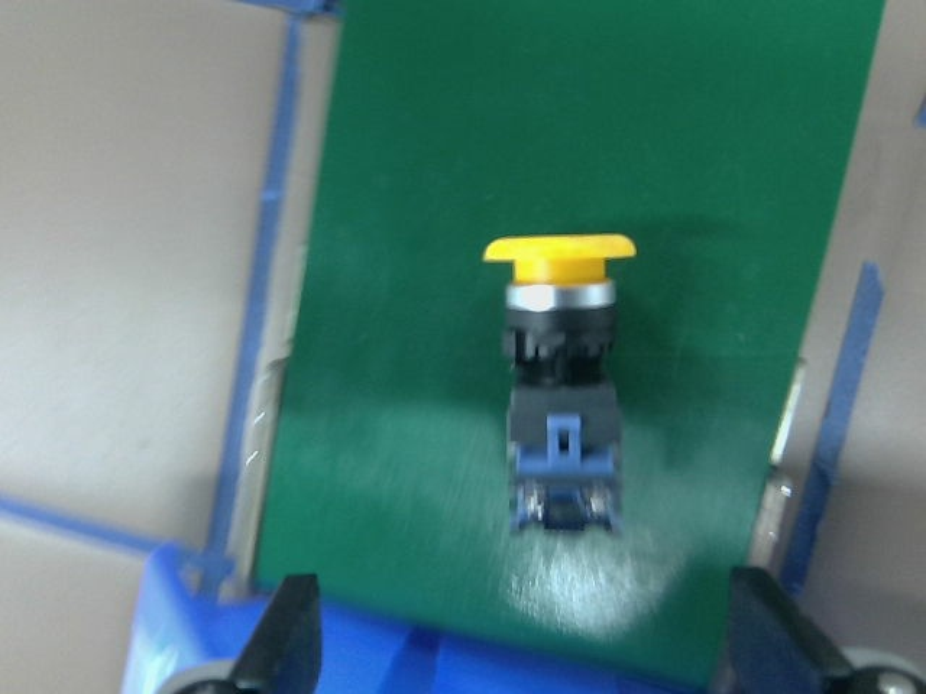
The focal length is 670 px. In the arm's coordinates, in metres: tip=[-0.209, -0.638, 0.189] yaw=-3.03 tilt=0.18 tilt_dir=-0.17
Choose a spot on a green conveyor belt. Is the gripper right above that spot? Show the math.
Green conveyor belt: pixel (686, 126)
Where the gripper would land: (538, 506)
Gap right in the picture ≈ 0.052 m
Gap up in the picture ≈ 0.133 m
Picture right, in the arm's axes = (cos(yaw), sin(yaw)) = (cos(-3.03), sin(-3.03)) = (-0.994, -0.111)
Picture up, in the arm's axes = (-sin(yaw), cos(yaw)) = (0.111, -0.994)
Move = gap right · picture right + gap up · picture up = 0.052 · (-0.994, -0.111) + 0.133 · (0.111, -0.994) = (-0.037, -0.138) m
New position = tip + move = (-0.209, -0.638) + (-0.037, -0.138) = (-0.246, -0.776) m
Length of the move = √((-0.037)² + (-0.138)²) = 0.143 m
Lined up (within 0.02 m)? 0.143 ≥ 0.02, so no
